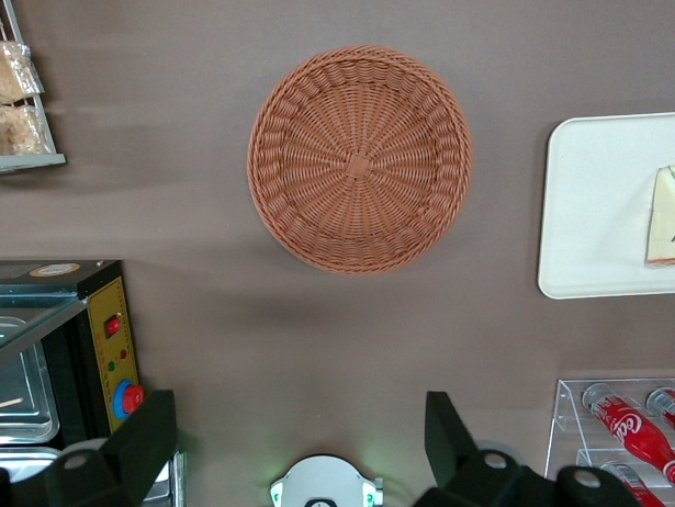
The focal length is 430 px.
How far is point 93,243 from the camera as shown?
2.121 feet

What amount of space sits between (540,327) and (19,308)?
74.9 cm

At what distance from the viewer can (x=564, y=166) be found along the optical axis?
2.000 ft

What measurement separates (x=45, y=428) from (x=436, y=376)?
1.948 ft

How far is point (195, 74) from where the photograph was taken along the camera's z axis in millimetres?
583

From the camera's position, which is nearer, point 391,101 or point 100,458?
point 100,458

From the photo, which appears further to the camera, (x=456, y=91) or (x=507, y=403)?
(x=507, y=403)

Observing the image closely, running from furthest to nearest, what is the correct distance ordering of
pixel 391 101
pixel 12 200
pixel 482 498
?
pixel 12 200 > pixel 391 101 > pixel 482 498

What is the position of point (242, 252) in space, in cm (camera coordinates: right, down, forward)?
(-14.6, -0.1, 65.0)

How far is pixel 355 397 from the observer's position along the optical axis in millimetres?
715

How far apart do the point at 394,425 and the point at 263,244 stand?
15.14 inches

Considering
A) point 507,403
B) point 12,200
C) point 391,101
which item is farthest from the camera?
point 507,403

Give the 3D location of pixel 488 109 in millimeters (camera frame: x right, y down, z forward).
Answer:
(210, -200, 592)

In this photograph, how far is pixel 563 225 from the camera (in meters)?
0.63

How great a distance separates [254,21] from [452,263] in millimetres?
440

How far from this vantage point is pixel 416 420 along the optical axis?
726 mm

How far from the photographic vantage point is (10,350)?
0.42 m

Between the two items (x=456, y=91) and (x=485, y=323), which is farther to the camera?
(x=485, y=323)

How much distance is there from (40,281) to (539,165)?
700 millimetres

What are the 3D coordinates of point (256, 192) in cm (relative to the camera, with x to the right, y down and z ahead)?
(-10.9, -8.1, 57.1)

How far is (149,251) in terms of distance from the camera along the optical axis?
25.59 inches

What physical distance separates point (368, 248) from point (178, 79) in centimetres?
35.2

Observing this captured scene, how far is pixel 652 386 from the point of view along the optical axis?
2.300 ft
